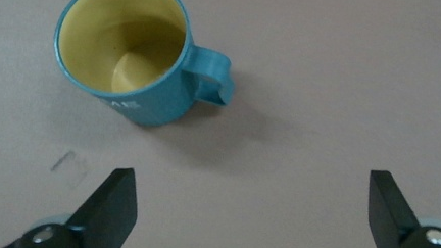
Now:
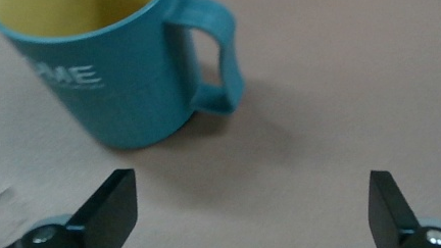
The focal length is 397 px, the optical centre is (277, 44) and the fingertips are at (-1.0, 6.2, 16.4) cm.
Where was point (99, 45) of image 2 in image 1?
[142, 94]
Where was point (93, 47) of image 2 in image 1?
[138, 96]
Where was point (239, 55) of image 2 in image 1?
[230, 52]
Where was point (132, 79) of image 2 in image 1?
[159, 101]
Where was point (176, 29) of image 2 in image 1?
[189, 73]
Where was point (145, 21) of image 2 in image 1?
[171, 77]
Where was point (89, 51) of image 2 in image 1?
[134, 97]
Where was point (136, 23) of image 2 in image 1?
[165, 80]
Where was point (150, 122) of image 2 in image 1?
[168, 115]
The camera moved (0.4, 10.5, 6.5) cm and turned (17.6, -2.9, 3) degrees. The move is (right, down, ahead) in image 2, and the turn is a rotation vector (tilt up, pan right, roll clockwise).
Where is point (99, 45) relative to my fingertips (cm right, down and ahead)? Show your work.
In image 1: (142, 94)
Lens distortion: small
Corrected for the turn = (142, 94) rotated by (-17.6, 2.9, -3) degrees = (159, 233)
Disparity in y = 233 - 45 = 188 px
Pixels from centre = 233 - 44 = 189 px
Depth = (focal length · move down - pixels from centre · move ahead) / disparity = (397 · 10.5 - 189 · 6.5) / 188 = (4168.5 - 1228.5) / 188 = 2940 / 188 = 15.6 cm
Right of the camera = (x - centre x) · depth / focal length = (99 - 277) · 15.6 / 397 = -7.0 cm
Down from the camera = (y - centre y) · depth / focal length = (45 - 44) · 15.6 / 397 = 0.0 cm
Offset = (right, down, depth) - fingertips = (-7.0, 0.0, 15.6) - (-1.0, 6.2, 16.4) = (-6.0, -6.2, -0.8) cm
Between the fingers? no
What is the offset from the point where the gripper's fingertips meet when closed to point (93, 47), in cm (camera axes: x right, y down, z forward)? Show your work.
In image 1: (138, 96)
Lens distortion: small
Corrected for the turn = (138, 96) rotated by (-17.6, 2.9, -3) degrees = (155, 235)
Disparity in y = 235 - 47 = 188 px
Pixels from centre = 235 - 44 = 191 px
Depth = (focal length · move down - pixels from centre · move ahead) / disparity = (397 · 10.5 - 191 · 6.5) / 188 = (4168.5 - 1241.5) / 188 = 2927 / 188 = 15.6 cm
Right of the camera = (x - centre x) · depth / focal length = (93 - 277) · 15.6 / 397 = -7.2 cm
Down from the camera = (y - centre y) · depth / focal length = (47 - 44) · 15.6 / 397 = 0.1 cm
Offset = (right, down, depth) - fingertips = (-7.2, 0.1, 15.6) - (-1.0, 6.2, 16.4) = (-6.2, -6.1, -0.8) cm
Between the fingers? no
